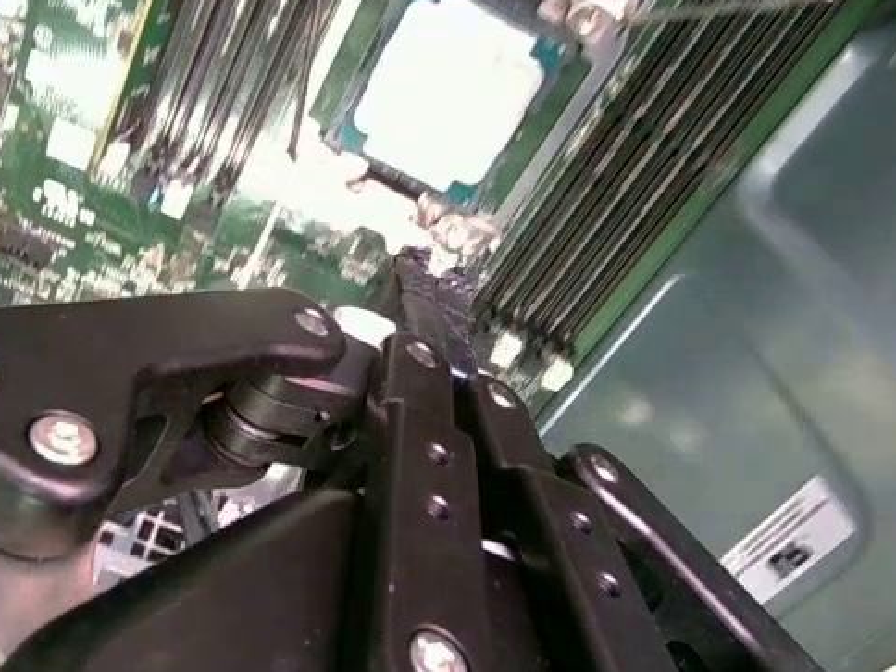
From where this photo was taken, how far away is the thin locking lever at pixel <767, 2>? 19.4 centimeters
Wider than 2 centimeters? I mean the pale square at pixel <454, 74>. yes
